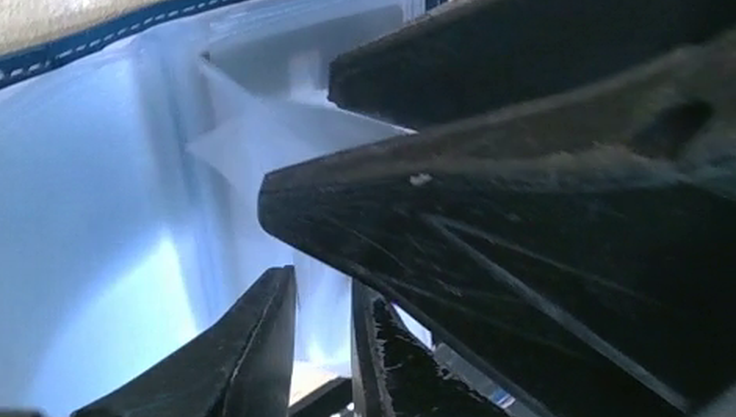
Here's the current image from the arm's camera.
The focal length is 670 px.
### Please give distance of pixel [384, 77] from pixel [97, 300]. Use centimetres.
8.8

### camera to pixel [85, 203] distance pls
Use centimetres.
14.9

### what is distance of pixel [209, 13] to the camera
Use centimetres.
14.5

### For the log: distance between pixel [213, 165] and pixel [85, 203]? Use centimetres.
3.0

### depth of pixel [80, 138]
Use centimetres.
14.2

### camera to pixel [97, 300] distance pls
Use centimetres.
16.3

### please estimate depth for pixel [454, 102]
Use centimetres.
14.4

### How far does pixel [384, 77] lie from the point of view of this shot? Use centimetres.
14.6

